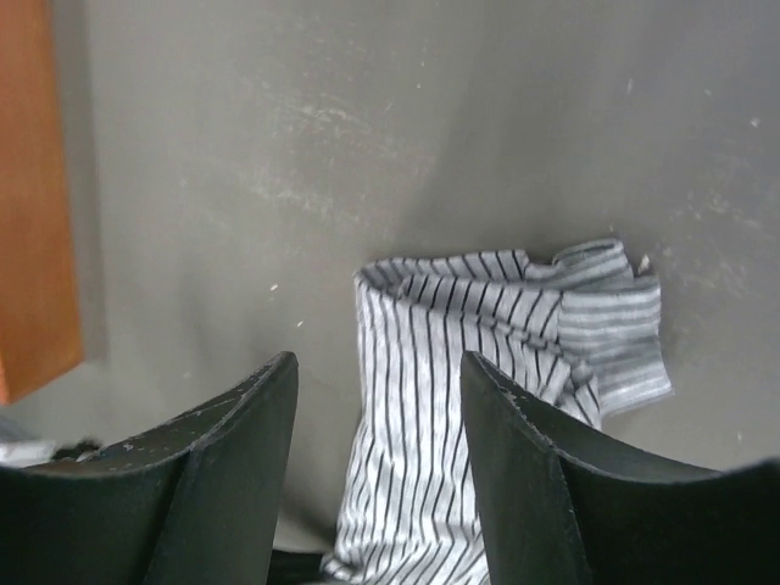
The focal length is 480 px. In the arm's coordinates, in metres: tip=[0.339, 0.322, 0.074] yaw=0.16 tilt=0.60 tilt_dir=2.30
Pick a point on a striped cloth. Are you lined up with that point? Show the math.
Striped cloth: at (567, 326)
Going straight down, the gripper lands at: (417, 311)
Error right in the picture ≈ 0.055 m
Error up in the picture ≈ 0.003 m
Picture right, in the arm's axes = (cos(yaw), sin(yaw)) = (cos(0.16), sin(0.16)) = (0.987, 0.159)
Picture up, in the arm's axes = (-sin(yaw), cos(yaw)) = (-0.159, 0.987)
Move = error right · picture right + error up · picture up = 0.055 · (0.987, 0.159) + 0.003 · (-0.159, 0.987) = (0.054, 0.012) m
Target = tip + move = (0.339, 0.322) + (0.054, 0.012) = (0.393, 0.334) m
Distance to move = √(0.054² + 0.012²) = 0.055 m
Lined up (within 0.02 m)? 0.055 ≥ 0.02, so no
